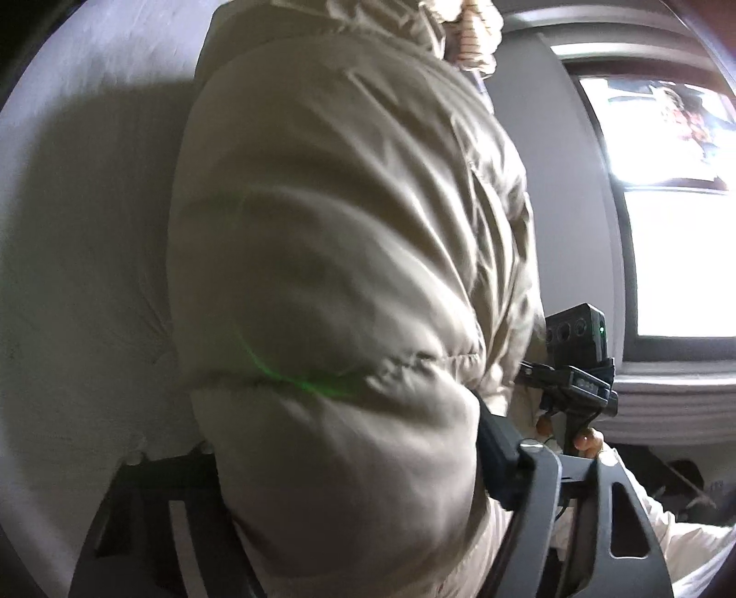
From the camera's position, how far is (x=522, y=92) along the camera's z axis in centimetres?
77.0

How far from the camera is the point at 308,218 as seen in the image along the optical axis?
0.06 meters

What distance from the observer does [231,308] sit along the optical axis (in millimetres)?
64

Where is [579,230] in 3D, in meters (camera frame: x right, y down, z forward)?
(0.767, -0.293, 0.790)

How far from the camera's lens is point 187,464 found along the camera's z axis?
2.43 inches

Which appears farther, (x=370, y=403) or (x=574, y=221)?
(x=574, y=221)

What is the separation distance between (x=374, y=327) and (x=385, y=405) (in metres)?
0.02

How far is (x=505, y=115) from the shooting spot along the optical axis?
844 millimetres

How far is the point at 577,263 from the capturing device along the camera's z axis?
815 millimetres

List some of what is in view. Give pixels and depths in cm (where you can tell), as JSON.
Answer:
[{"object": "bright window", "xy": [676, 257]}, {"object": "beige puffer jacket", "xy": [331, 257], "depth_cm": 6.1}, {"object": "lavender bed cover", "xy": [83, 239]}]

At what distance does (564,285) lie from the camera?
33.83 inches

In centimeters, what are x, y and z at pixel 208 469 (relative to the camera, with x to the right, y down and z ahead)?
(-4.6, 4.5, 6.3)

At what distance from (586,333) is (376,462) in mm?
274

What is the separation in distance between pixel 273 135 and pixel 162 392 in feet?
0.42

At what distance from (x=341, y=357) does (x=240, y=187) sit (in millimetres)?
49

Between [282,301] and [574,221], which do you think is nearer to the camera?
[282,301]

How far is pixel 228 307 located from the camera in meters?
0.06
